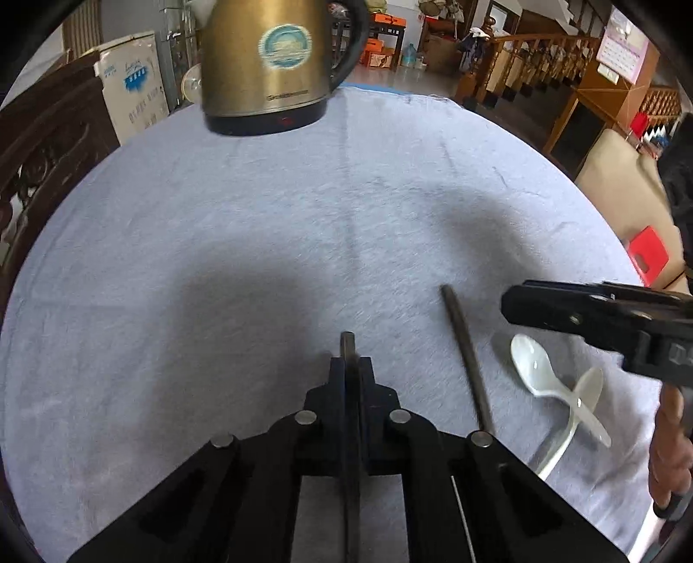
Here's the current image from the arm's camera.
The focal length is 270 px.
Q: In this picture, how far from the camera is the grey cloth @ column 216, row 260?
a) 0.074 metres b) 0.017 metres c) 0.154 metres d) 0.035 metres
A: c)
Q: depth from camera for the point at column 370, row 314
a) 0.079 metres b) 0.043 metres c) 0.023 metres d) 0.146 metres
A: d)
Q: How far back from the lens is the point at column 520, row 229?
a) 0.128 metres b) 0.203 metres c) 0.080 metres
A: b)
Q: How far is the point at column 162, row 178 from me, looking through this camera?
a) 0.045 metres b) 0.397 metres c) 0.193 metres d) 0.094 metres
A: c)
